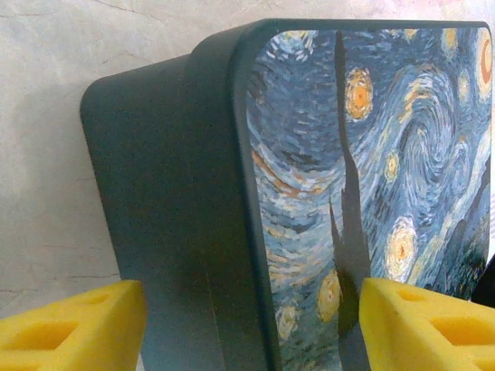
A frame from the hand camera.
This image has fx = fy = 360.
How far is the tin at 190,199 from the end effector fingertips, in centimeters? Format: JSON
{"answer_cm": 3.6}
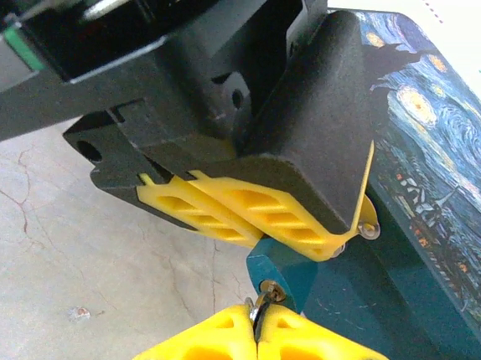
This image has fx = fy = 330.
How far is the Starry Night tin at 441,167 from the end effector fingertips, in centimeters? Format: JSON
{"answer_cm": 9.5}
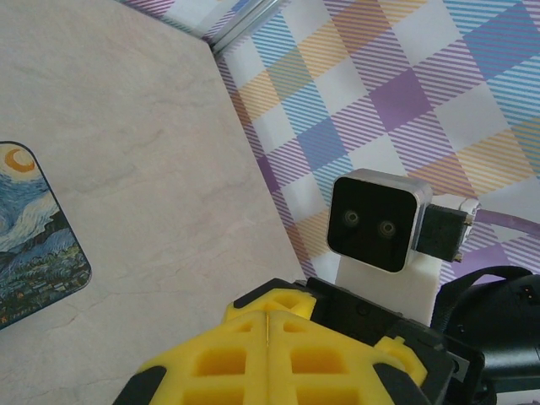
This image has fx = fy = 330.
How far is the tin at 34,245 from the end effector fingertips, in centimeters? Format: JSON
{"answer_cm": 22.7}
